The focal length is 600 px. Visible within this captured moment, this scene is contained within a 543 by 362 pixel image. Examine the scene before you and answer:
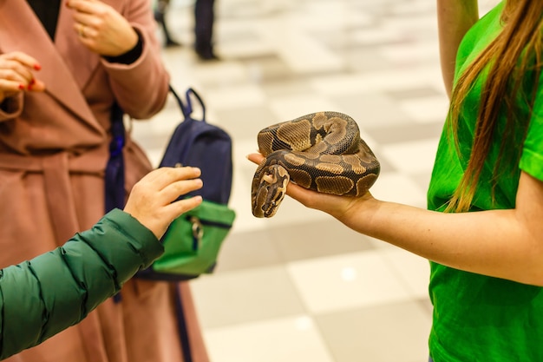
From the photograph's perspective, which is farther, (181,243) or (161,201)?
(181,243)

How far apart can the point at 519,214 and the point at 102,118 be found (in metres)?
1.15

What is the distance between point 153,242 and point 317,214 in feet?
7.58

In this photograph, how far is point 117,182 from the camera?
1606 millimetres

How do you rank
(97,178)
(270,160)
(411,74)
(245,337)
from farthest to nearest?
1. (411,74)
2. (245,337)
3. (97,178)
4. (270,160)

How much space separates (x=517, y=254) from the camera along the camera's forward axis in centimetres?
86

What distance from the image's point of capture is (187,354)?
1.88 meters

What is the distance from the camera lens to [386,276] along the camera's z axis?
2.86m

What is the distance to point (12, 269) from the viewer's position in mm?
1032

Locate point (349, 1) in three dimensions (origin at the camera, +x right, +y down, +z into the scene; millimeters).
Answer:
(1059, -2449, 8195)

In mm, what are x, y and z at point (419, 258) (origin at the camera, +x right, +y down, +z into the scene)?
(734, 383, 2982)

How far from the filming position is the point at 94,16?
4.92ft

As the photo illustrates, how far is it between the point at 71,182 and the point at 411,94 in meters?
3.79

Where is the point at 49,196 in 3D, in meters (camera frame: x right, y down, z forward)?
(-0.57, 0.04, 1.53)

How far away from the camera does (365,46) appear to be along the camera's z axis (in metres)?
6.11

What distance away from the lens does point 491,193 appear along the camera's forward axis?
967 millimetres

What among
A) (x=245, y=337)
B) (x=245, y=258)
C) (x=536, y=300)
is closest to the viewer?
(x=536, y=300)

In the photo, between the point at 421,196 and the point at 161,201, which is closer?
the point at 161,201

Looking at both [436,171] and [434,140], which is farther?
[434,140]

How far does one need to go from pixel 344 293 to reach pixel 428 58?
11.8ft

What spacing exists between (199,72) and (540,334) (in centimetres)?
495

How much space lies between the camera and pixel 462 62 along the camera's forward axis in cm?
108

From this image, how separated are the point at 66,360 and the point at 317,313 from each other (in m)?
1.35
